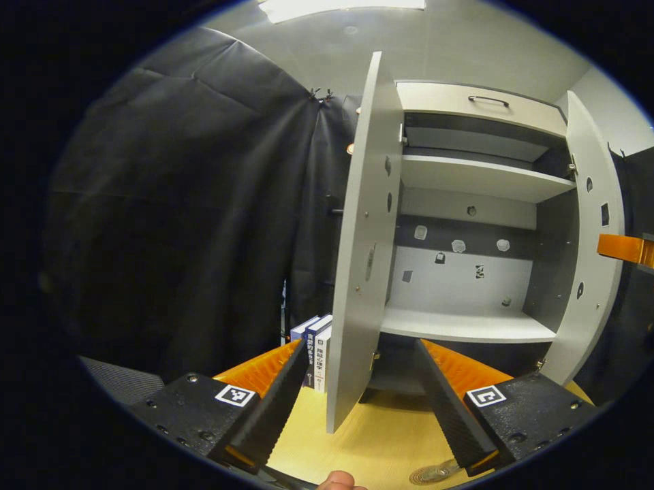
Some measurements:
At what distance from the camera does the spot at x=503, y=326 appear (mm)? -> About 376 mm
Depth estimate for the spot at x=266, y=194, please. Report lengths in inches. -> About 28.6 in
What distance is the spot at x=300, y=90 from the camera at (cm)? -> About 76.2 cm
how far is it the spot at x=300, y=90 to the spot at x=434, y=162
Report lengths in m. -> About 0.786 m
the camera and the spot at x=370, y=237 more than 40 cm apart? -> No
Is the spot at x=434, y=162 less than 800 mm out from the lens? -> Yes
